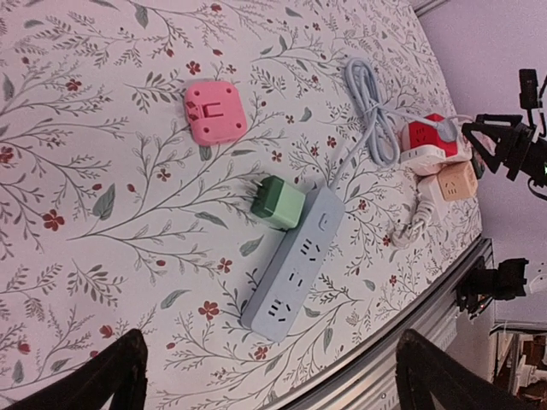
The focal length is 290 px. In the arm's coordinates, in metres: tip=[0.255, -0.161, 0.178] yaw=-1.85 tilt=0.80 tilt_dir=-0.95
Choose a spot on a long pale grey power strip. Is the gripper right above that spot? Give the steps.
Long pale grey power strip: pixel (276, 302)
Where the gripper would land: (163, 287)
Gap right in the image: about 0.101 m
Gap up in the image: about -0.016 m
Image right, in the arm's axes = (cos(yaw), sin(yaw)) = (cos(-1.85), sin(-1.85)) = (-0.276, -0.961)
Image up, in the arm's axes = (-sin(yaw), cos(yaw)) = (0.961, -0.276)
Move = gap right * image right + gap up * image up = 0.101 * (-0.276, -0.961) + (-0.016) * (0.961, -0.276) = (-0.043, -0.093) m
New position = tip + move = (0.255, -0.161) + (-0.043, -0.093) = (0.212, -0.254) m
Distance to move = sqrt((-0.043)^2 + (-0.093)^2) = 0.102 m
Lined up (within 0.02 m)? 0.102 >= 0.02, so no
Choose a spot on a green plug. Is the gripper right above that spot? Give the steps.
Green plug: pixel (278, 202)
Where the gripper would land: (163, 287)
Gap right in the image: about 0.103 m
Gap up in the image: about 0.082 m
Image right, in the arm's axes = (cos(yaw), sin(yaw)) = (cos(-1.85), sin(-1.85)) = (-0.276, -0.961)
Image up, in the arm's axes = (-sin(yaw), cos(yaw)) = (0.961, -0.276)
Move = gap right * image right + gap up * image up = 0.103 * (-0.276, -0.961) + 0.082 * (0.961, -0.276) = (0.050, -0.122) m
New position = tip + move = (0.255, -0.161) + (0.050, -0.122) = (0.305, -0.283) m
Distance to move = sqrt(0.050^2 + (-0.122)^2) = 0.132 m
Lined up (within 0.02 m)? 0.132 >= 0.02, so no
